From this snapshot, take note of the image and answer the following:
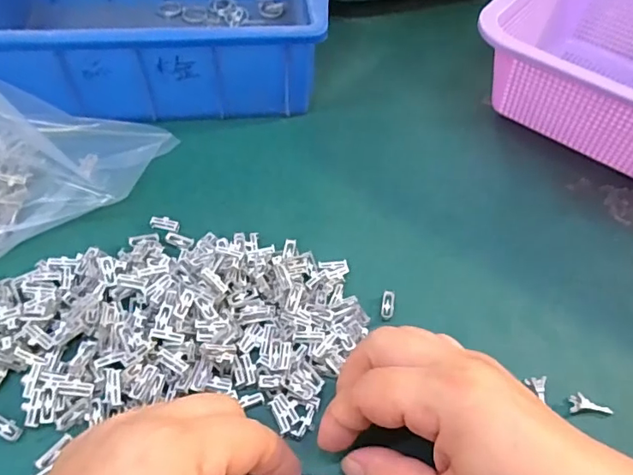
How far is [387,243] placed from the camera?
0.314 m

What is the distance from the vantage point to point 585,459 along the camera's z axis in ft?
0.576

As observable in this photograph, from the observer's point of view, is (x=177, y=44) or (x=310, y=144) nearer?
(x=177, y=44)

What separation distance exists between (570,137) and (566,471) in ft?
0.843

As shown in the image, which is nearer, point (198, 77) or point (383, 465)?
point (383, 465)

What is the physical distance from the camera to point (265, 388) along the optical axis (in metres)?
0.248

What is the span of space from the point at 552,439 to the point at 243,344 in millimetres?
146

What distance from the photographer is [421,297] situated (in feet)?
0.955

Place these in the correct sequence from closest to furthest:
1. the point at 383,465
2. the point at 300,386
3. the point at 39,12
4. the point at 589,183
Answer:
the point at 383,465
the point at 300,386
the point at 589,183
the point at 39,12

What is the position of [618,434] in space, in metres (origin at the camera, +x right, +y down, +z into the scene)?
(0.146, 0.095, 0.245)

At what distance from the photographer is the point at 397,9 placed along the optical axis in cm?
48.0

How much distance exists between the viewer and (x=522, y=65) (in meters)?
0.336

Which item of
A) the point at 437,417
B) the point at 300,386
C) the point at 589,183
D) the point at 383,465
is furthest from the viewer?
the point at 589,183

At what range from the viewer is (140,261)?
282 mm

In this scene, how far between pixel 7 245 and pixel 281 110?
0.636ft

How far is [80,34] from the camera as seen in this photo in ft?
1.026

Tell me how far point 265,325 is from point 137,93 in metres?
0.191

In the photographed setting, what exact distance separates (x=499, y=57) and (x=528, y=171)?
0.080m

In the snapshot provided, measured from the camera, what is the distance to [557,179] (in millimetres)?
349

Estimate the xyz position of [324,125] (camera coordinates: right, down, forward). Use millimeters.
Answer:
(6, -82, 377)

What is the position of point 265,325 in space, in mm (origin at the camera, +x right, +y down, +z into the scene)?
(-26, 45, 265)

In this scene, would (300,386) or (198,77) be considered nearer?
(300,386)

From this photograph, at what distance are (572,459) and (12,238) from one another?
0.981 feet
